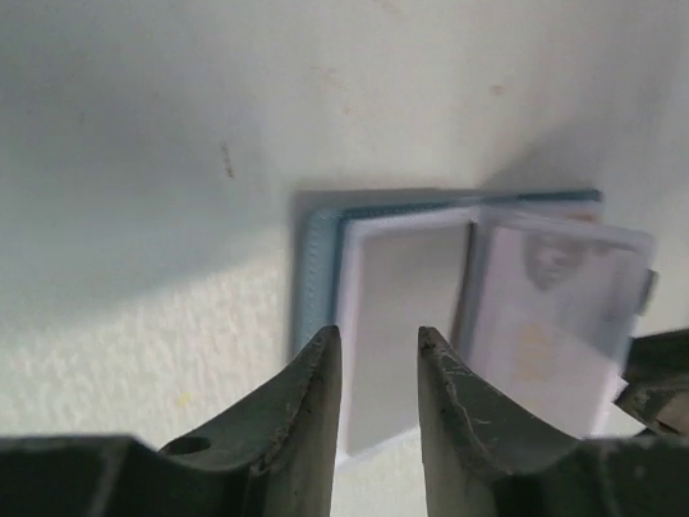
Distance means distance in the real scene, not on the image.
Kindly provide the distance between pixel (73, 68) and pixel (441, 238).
It comes to 0.126 metres.
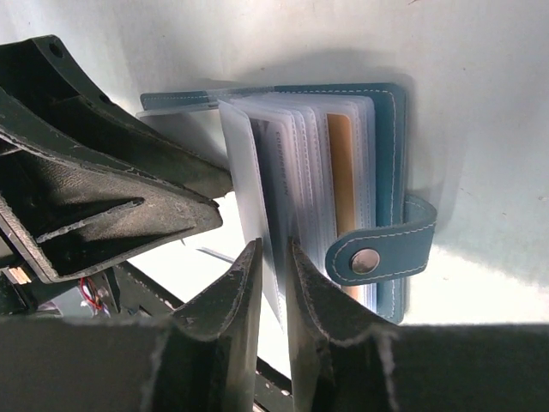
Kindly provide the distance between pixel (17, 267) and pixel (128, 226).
It comes to 0.051 metres.
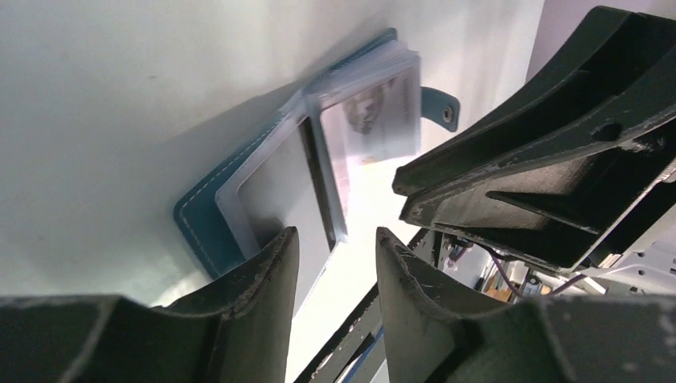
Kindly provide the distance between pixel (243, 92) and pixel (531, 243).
It comes to 0.141 metres.
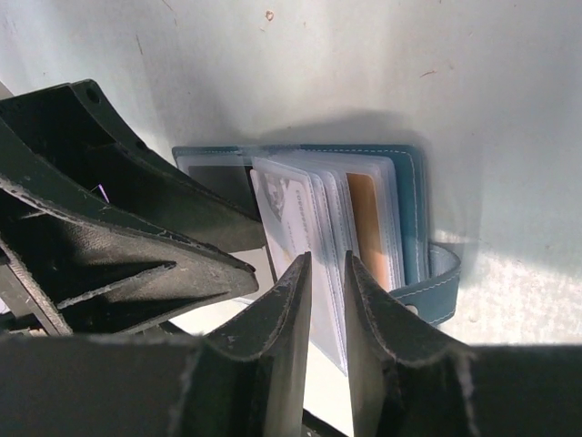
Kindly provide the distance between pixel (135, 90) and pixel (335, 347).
It comes to 0.197 metres.
